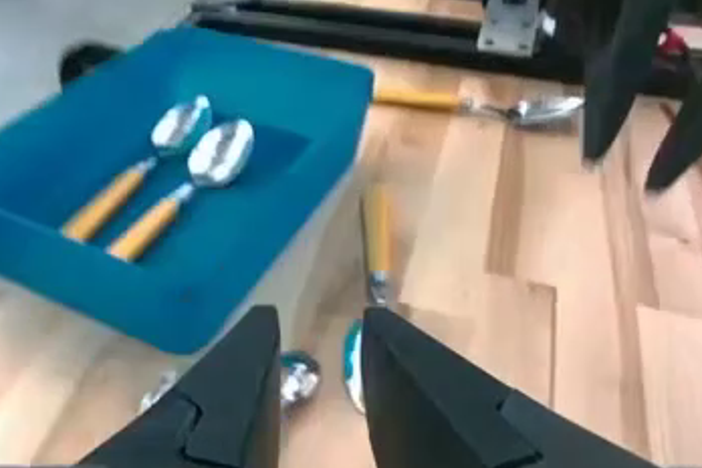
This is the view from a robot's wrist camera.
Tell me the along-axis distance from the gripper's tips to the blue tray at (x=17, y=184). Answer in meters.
0.315

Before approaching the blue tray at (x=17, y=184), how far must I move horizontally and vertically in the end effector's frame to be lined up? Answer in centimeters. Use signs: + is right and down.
[-17.3, 7.0]

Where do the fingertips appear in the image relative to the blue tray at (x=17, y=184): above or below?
below

